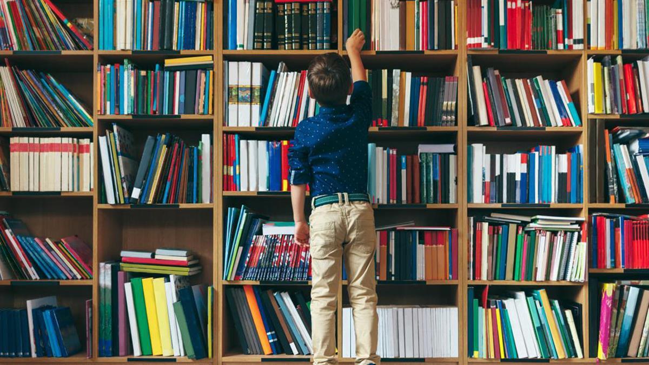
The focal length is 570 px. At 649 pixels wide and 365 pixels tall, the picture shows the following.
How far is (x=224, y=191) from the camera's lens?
2.85 m

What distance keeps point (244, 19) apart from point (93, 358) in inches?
72.9

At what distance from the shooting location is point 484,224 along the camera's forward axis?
2801 millimetres

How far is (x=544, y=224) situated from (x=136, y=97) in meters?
2.14

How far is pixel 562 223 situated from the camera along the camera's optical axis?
280cm

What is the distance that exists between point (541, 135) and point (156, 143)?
2047 millimetres

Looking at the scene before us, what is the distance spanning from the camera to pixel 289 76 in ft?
9.37

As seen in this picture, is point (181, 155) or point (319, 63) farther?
point (181, 155)

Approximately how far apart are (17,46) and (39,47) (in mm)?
107

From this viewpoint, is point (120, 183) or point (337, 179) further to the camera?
point (120, 183)

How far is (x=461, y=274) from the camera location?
279 cm

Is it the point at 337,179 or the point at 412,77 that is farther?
the point at 412,77

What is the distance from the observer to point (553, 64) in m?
3.05

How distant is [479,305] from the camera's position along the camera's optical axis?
2834 millimetres

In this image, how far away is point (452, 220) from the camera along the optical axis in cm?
295

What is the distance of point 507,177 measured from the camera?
2.84 m

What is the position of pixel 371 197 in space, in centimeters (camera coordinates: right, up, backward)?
(23, -7, -280)

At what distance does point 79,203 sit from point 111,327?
0.80 m

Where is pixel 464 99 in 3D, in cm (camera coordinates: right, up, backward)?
(70, 41, -283)

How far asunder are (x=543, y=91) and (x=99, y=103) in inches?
89.0

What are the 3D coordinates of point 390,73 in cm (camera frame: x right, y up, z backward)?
(33, 55, -285)
